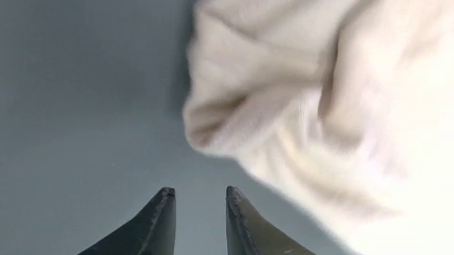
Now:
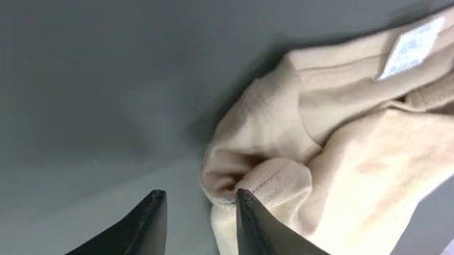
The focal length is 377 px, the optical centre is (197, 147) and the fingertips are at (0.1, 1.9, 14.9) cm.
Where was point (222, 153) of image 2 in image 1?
[197, 111]
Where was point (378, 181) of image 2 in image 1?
[444, 55]
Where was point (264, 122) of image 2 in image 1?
[215, 72]
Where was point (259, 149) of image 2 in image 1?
[237, 94]
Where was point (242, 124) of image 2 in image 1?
[195, 84]
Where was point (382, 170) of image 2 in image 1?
[438, 43]
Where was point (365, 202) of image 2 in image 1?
[448, 87]
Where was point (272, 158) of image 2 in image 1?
[257, 96]
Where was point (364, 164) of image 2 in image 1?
[408, 47]
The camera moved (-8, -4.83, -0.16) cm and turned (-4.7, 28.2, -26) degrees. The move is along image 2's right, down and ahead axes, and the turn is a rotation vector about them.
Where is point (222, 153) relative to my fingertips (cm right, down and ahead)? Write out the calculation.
Same point in image 1: (197, 111)
Lens distortion: small
With the camera's turn undone = (197, 111) rotated by (4.7, -28.2, 26) degrees = (28, 32)
Disparity in x = 28 − 222 = -194 px
Pixels from centre = 28 − 197 = -169 px
Depth = (focal length × move right − pixels from centre × move ahead) / disparity = (377 × (-8) − (-169) × (-0.16)) / (-194) = (-3016 − 27.04) / (-194) = -3043.04 / (-194) = 15.7 cm
Right of the camera = (x − centre x) × depth / focal length = (222 − 197) × 15.7 / 377 = 1.0 cm
Down from the camera = (y − centre y) × depth / focal length = (153 − 147) × 15.7 / 377 = 0.2 cm
From the fingertips = (right, down, depth) − fingertips = (1.0, 0.2, 15.7) − (0.1, 1.9, 14.9) = (0.9, -1.7, 0.8) cm
Between the fingers? no
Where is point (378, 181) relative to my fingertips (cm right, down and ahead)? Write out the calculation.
Same point in image 1: (444, 55)
Lens distortion: small
With the camera's turn undone = (444, 55) rotated by (4.7, -28.2, 26) degrees = (255, 103)
Disparity in x = 255 − 378 = -123 px
Pixels from centre = 255 − 197 = 58 px
Depth = (focal length × move right − pixels from centre × move ahead) / disparity = (377 × (-8) − 58 × (-0.16)) / (-123) = (-3016 − (-9.28)) / (-123) = -3006.72 / (-123) = 24.4 cm
Right of the camera = (x − centre x) × depth / focal length = (378 − 197) × 24.4 / 377 = 11.7 cm
Down from the camera = (y − centre y) × depth / focal length = (181 − 147) × 24.4 / 377 = 2.2 cm
From the fingertips = (right, down, depth) − fingertips = (11.7, 2.2, 24.4) − (0.1, 1.9, 14.9) = (11.6, 0.3, 9.5) cm
Between the fingers? no
